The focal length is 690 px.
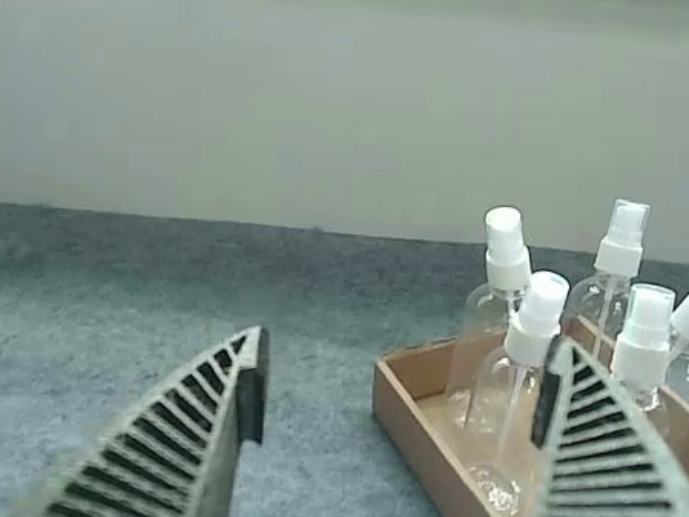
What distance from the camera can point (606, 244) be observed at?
0.39 metres

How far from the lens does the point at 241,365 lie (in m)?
0.12

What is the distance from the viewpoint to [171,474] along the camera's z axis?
0.09m

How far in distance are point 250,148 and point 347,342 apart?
0.20m

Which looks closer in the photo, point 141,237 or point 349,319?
point 349,319

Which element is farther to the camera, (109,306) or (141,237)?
(141,237)

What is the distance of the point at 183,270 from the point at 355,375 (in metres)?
0.17

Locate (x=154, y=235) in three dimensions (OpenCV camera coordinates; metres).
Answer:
(-0.162, -0.020, 0.586)

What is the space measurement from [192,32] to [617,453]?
1.647 ft

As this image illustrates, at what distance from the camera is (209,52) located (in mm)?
538

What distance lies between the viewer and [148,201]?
613mm

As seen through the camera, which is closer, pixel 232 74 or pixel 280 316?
pixel 280 316

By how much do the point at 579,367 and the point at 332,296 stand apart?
418 millimetres

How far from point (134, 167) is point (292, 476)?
0.33 meters

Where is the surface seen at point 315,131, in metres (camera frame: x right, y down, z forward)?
(-0.024, -0.106, 0.569)

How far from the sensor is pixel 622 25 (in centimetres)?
51.1

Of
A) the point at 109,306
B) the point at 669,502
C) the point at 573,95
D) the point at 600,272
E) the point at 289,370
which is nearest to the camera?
the point at 669,502

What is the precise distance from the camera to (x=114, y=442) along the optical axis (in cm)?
9.5

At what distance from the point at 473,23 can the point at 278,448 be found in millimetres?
335

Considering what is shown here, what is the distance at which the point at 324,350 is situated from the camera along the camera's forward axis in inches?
18.82

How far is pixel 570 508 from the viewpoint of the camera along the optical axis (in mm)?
90

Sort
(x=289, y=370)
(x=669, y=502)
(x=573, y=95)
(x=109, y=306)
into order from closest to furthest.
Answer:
(x=669, y=502) < (x=289, y=370) < (x=109, y=306) < (x=573, y=95)

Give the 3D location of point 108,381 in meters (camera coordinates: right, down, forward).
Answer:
(-0.148, 0.076, 0.436)
